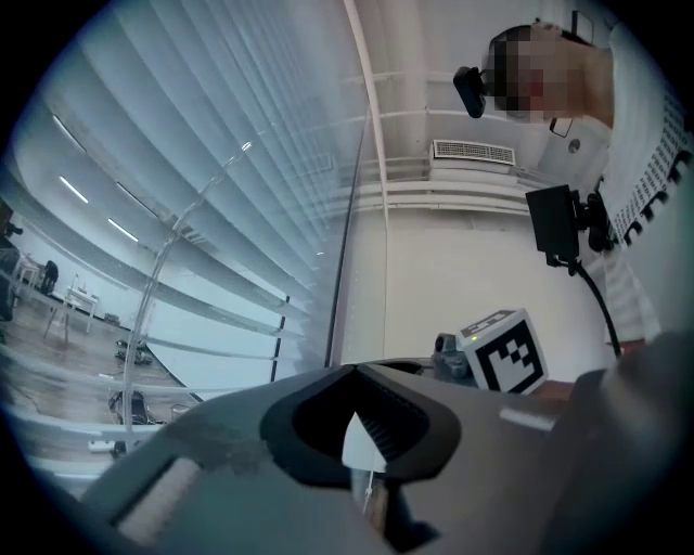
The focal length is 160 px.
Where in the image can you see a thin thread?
(369,483)

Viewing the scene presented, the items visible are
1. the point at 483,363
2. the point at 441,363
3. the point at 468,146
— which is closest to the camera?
the point at 483,363

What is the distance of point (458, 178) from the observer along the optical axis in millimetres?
1529

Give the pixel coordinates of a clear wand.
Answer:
(132, 356)

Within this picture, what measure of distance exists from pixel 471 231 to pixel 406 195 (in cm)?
95.3

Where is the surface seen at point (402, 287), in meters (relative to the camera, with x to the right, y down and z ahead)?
(0.542, 0.096, 1.654)

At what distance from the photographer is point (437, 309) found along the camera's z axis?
4.894ft

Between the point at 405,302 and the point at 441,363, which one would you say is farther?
the point at 405,302

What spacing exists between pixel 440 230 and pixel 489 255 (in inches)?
26.18

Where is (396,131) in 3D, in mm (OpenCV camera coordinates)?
(552, -1782, 1548)

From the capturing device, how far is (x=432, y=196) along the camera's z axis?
165.5 cm

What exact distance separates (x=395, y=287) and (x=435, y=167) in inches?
57.90

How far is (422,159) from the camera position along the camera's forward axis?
1.741 meters

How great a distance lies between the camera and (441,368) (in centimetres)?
13.9

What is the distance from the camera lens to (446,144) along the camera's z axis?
1466mm

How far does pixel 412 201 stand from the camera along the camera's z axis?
170.0cm

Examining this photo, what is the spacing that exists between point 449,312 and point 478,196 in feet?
4.638

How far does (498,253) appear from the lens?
1.560 metres

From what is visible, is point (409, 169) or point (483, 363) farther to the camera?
point (409, 169)
